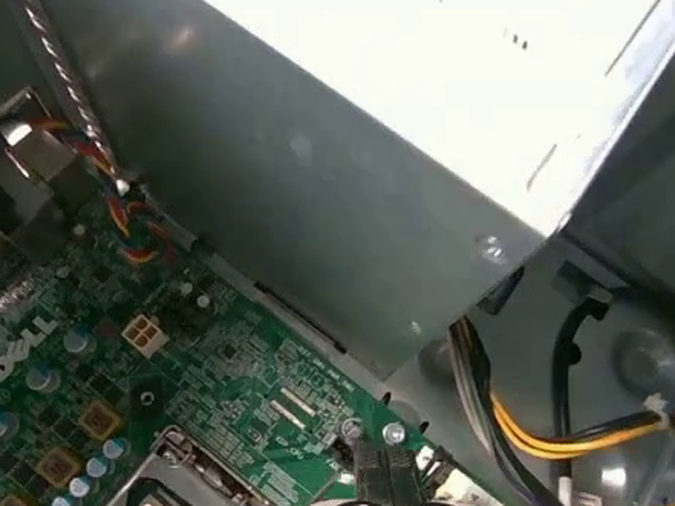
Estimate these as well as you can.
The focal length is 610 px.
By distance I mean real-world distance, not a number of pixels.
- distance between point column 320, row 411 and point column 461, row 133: 146mm
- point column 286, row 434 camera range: 215mm
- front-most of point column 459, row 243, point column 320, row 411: point column 459, row 243
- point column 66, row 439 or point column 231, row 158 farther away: point column 66, row 439
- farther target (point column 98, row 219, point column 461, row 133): point column 98, row 219
